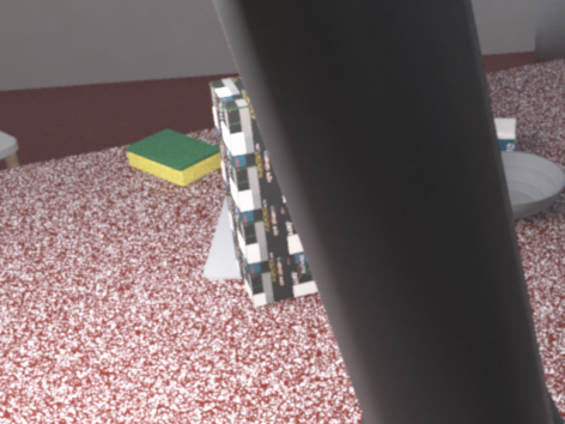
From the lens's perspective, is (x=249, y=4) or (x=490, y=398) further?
(x=490, y=398)

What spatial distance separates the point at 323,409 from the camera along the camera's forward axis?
0.662 m

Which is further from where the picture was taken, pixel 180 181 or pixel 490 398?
pixel 180 181

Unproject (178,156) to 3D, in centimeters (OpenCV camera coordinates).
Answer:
(-12.0, -6.5, 103.1)

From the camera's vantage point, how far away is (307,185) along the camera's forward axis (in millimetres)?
279

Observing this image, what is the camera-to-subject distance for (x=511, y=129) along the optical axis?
0.973 m

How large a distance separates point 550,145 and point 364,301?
0.790m

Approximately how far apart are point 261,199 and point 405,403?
1.414ft

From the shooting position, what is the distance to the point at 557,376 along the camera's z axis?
664mm

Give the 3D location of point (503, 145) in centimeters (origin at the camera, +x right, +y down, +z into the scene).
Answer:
(25.2, -7.6, 97.3)

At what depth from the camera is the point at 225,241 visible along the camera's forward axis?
894 mm

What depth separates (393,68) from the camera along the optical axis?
250 millimetres

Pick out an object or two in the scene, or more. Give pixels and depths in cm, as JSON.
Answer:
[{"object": "sponge", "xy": [175, 157], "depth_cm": 102.9}]

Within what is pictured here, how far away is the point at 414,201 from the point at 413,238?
0.014 meters

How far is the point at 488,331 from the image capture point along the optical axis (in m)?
0.304

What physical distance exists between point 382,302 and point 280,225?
462 millimetres

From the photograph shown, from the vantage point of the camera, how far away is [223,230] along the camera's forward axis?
91.4 cm
